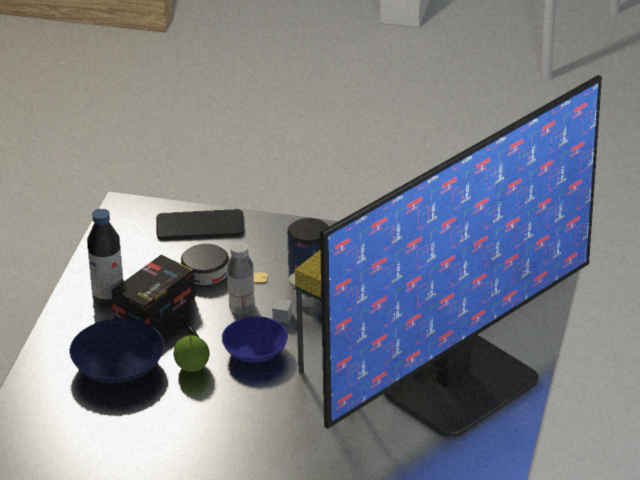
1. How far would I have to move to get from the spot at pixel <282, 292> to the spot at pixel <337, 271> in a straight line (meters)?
They're about 0.60 metres apart.
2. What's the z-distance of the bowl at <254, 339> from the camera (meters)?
It's about 3.78 metres away.
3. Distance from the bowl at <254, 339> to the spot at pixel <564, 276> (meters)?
Just about 0.53 metres.
